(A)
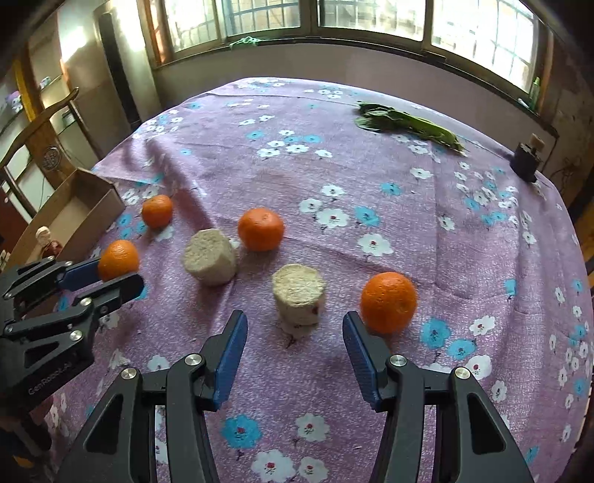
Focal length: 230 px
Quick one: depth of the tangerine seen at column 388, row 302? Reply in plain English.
Approximately 11.9 centimetres.
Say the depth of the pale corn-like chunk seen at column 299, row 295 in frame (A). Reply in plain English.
The depth is 12.5 centimetres.
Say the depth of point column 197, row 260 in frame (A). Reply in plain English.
That's 13.9 centimetres.
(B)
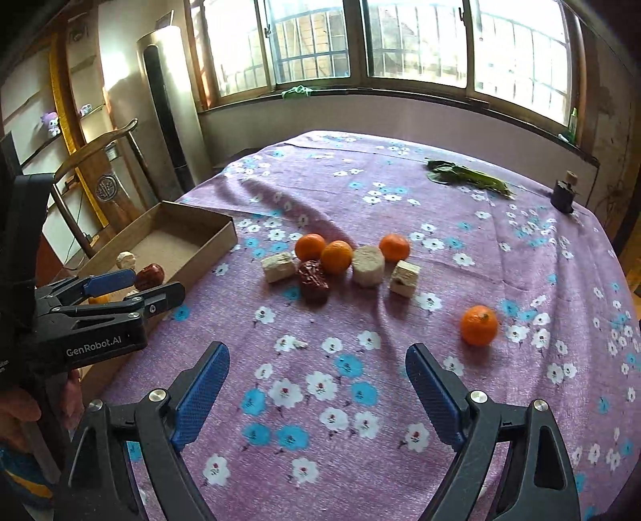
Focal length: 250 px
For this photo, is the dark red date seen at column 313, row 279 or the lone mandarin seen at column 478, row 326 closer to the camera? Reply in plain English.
The lone mandarin is nearer the lens.
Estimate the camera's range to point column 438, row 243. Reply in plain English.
Point column 438, row 243 sits about 27.9 centimetres away.
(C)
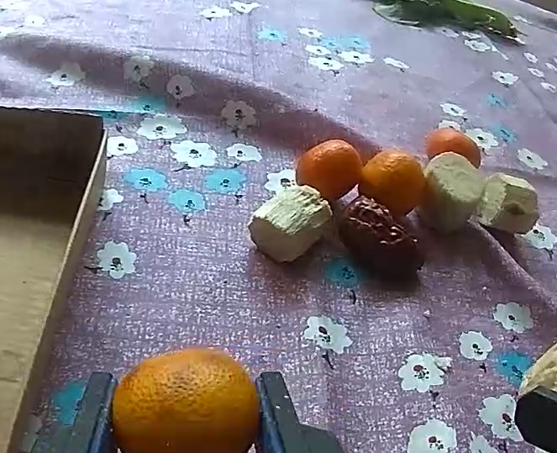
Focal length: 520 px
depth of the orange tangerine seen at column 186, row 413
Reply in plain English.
Roughly 9.8 centimetres from the viewpoint.
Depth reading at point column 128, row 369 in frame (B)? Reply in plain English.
19.4 centimetres from the camera.
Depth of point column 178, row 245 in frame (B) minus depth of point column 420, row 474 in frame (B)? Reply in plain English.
by 21.1 centimetres
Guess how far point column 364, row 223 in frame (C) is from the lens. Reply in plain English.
Close to 23.6 centimetres.
